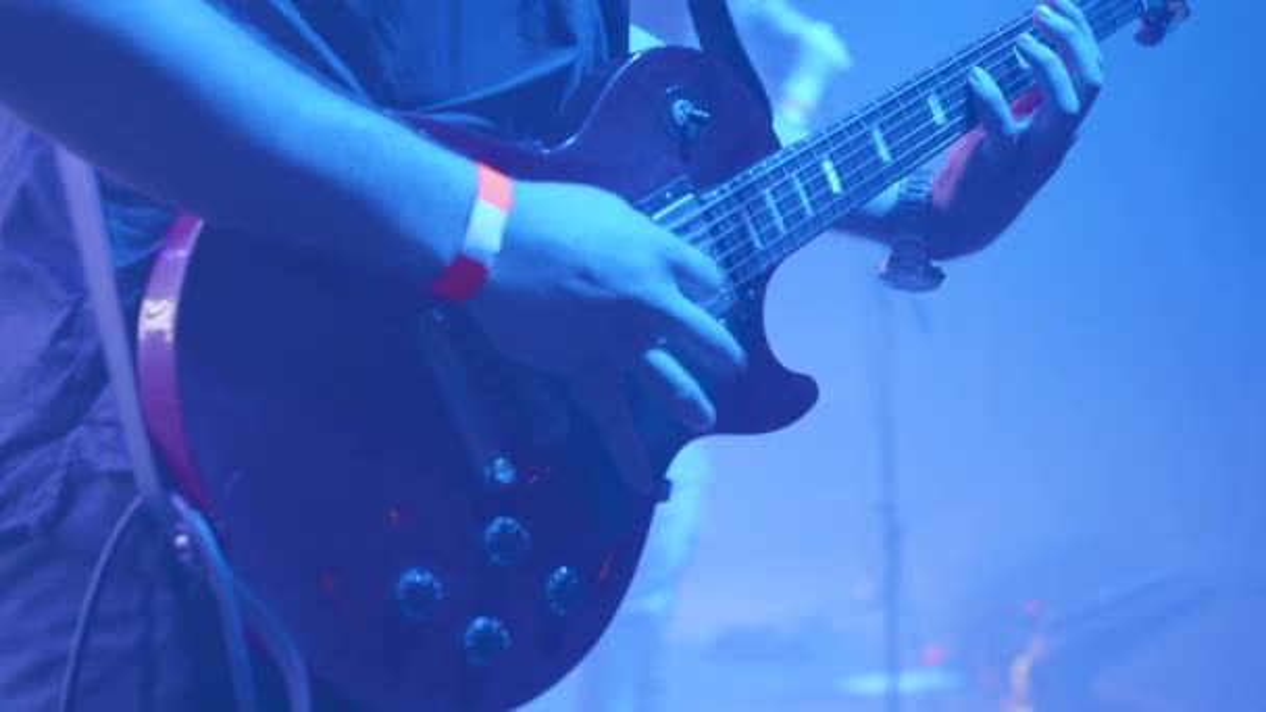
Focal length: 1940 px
the red and white wristband at (477, 238) depth value - 93.1 cm.
